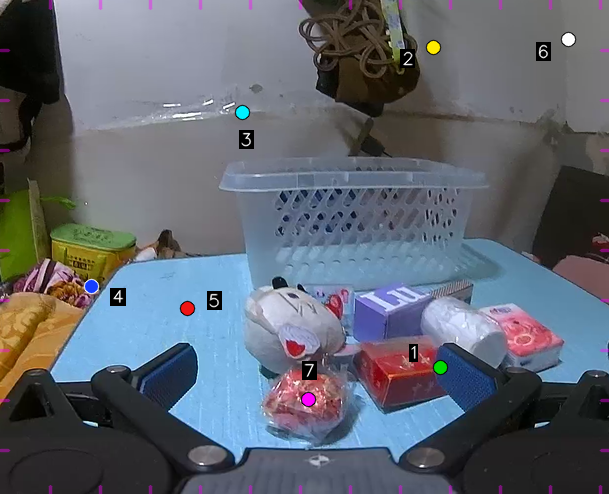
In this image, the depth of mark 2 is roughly 106.0 cm.
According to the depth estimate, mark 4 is 93.1 cm from the camera.
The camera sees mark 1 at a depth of 12.8 cm.
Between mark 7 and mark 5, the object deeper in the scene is mark 5.
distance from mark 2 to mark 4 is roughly 131.0 cm
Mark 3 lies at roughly 106.8 cm from the camera.
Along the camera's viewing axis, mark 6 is 103.2 cm out.
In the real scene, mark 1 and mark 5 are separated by 28.7 cm, point to point.
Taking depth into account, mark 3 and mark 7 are 102.4 cm apart.
